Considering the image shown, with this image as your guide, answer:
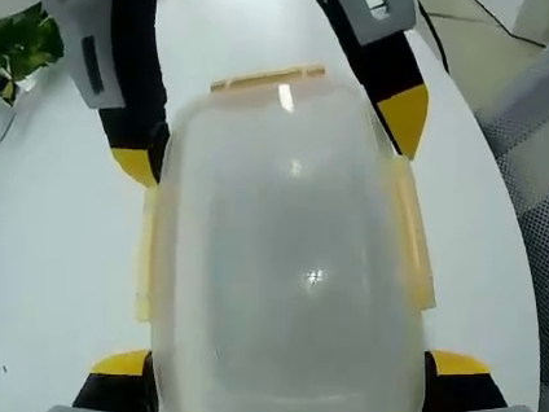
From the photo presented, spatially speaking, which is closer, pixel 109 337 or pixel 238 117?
pixel 238 117

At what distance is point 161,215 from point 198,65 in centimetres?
22.7

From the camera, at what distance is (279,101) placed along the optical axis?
13.7cm

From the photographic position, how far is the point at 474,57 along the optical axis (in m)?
1.17

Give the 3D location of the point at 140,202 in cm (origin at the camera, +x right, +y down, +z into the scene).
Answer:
(-11.5, -0.4, 21.6)

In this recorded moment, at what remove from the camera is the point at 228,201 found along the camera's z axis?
130mm

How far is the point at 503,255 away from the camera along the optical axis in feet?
0.47

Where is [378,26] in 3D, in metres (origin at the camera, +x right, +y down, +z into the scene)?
(0.030, -0.056, 0.067)

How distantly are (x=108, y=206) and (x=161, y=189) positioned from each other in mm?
143

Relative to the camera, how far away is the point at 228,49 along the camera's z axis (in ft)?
0.90

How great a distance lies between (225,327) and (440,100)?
242 millimetres

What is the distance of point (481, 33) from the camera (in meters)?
1.25

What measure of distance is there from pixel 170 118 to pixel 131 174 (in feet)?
0.47

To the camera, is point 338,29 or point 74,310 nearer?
point 338,29

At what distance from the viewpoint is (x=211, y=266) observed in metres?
0.12

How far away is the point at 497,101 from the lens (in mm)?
162

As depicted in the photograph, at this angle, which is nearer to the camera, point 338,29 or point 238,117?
point 338,29
